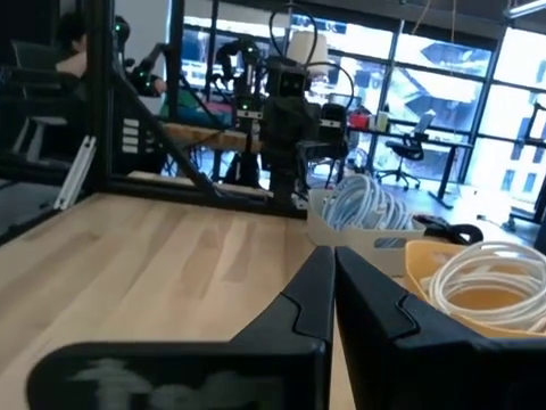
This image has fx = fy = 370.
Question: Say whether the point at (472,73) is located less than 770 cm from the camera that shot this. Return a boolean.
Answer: True

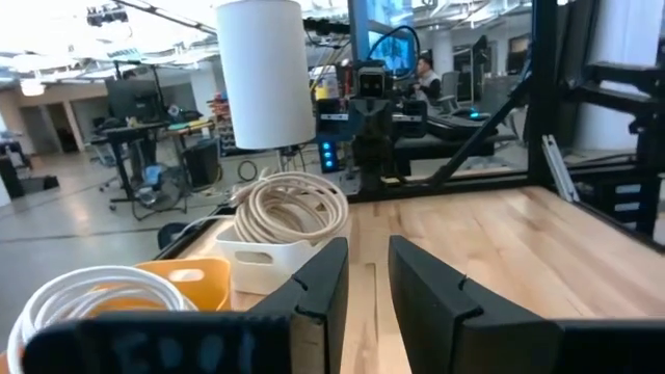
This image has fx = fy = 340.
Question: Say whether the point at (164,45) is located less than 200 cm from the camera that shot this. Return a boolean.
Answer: False

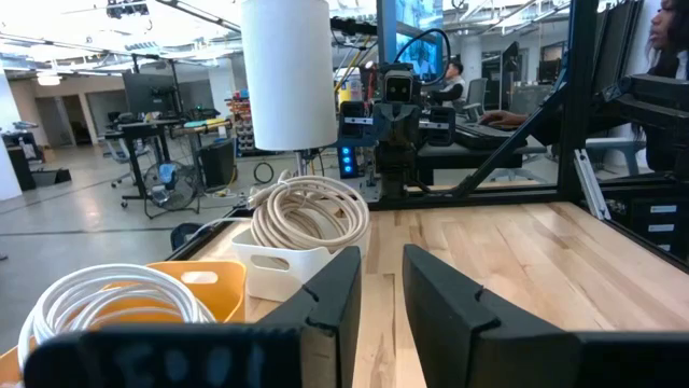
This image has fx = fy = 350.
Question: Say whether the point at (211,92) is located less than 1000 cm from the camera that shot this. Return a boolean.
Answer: True

